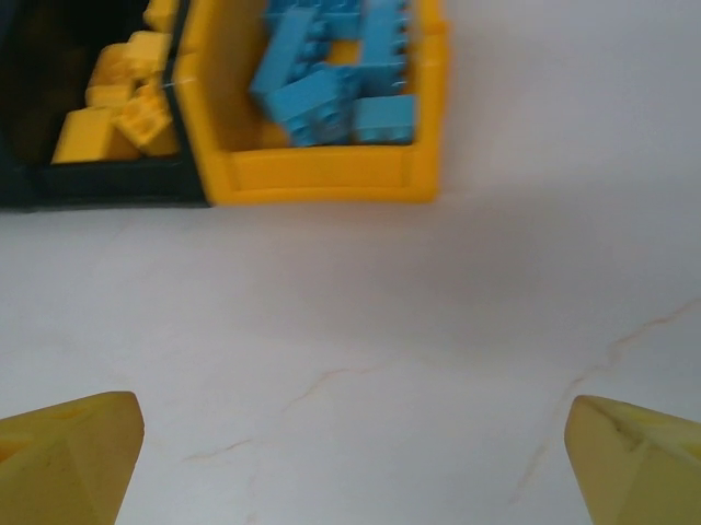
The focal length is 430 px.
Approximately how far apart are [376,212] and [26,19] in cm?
23.1

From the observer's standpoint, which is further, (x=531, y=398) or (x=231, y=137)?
(x=231, y=137)

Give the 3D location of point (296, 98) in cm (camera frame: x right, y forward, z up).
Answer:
(-2.5, 20.9, 8.0)

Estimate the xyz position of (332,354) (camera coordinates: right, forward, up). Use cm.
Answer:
(-0.8, 22.5, -4.8)

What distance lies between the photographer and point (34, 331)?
10.35 inches

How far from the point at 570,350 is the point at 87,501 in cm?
20.0

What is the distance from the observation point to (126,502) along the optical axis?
0.220 meters

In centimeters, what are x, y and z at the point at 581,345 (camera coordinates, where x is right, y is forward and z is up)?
(11.1, 20.5, -4.0)

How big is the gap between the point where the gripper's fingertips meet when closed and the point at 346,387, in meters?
0.128

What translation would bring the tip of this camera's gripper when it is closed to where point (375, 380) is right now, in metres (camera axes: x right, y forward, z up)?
(0.012, 0.123, -0.026)

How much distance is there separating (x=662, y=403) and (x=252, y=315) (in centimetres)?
20.3

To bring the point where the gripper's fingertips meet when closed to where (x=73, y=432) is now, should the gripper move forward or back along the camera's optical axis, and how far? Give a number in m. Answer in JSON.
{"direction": "back", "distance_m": 0.020}

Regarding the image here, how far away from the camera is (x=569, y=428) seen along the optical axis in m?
0.094

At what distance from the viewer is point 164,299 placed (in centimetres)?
25.4

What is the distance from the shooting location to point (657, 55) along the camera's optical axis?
246 mm

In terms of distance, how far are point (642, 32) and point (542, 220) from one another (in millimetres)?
137

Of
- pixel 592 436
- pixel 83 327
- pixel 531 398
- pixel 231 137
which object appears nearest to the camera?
pixel 592 436

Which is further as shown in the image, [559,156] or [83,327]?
[83,327]

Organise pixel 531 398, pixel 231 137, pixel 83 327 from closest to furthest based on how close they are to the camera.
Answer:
pixel 531 398
pixel 231 137
pixel 83 327

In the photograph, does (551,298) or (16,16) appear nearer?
(551,298)

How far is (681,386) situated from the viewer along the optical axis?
19.1 cm

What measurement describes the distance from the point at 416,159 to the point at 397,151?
1.0cm

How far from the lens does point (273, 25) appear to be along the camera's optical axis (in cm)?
27.3

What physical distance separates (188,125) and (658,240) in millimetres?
241

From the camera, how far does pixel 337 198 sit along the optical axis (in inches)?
8.76

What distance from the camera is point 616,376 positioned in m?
0.198

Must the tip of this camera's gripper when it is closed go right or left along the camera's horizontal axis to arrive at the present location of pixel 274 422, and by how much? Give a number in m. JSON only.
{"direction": "left", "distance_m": 0.039}
